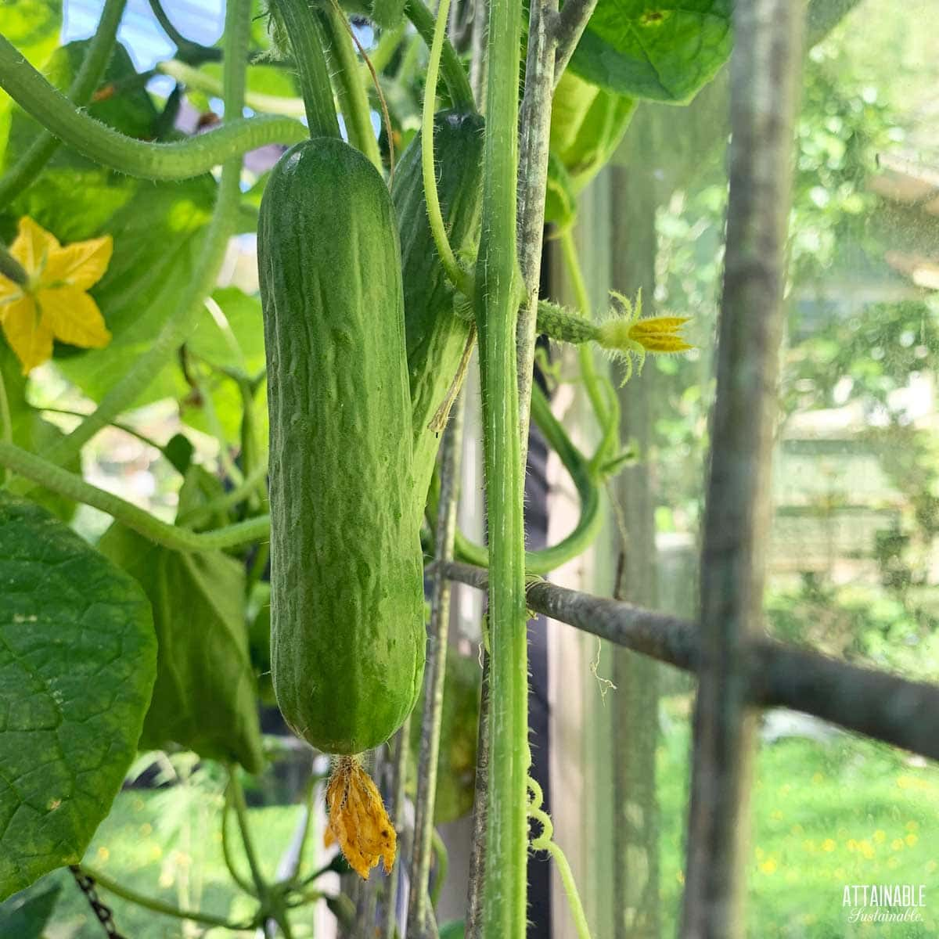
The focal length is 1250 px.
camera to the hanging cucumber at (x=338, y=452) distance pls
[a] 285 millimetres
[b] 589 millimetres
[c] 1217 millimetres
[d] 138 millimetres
a
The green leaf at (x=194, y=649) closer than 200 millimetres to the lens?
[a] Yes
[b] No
b
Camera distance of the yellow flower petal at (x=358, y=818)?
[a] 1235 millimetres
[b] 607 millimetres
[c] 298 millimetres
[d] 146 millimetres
c
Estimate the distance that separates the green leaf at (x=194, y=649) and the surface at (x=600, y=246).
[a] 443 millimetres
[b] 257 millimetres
b
